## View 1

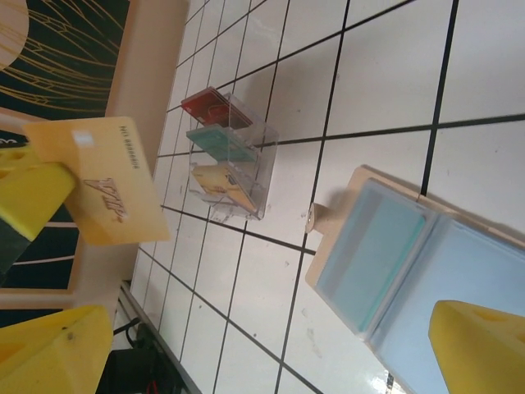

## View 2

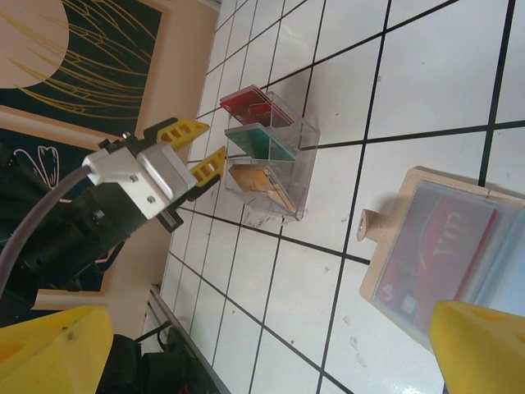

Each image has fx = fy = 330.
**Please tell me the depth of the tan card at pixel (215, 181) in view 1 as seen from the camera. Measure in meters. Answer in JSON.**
{"result_m": 0.352}

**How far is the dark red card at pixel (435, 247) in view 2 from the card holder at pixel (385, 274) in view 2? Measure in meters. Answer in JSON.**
{"result_m": 0.043}

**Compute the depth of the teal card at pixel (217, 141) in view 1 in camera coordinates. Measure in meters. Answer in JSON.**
{"result_m": 0.333}

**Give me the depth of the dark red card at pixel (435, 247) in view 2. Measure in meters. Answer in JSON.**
{"result_m": 0.204}

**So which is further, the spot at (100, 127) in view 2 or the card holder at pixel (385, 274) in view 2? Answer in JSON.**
{"result": "spot at (100, 127) in view 2"}

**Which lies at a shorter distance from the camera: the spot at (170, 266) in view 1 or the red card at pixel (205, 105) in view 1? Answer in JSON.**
{"result": "red card at pixel (205, 105) in view 1"}

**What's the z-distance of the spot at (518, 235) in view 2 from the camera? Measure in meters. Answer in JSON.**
{"result_m": 0.169}

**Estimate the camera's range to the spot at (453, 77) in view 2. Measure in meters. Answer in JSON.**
{"result_m": 0.221}

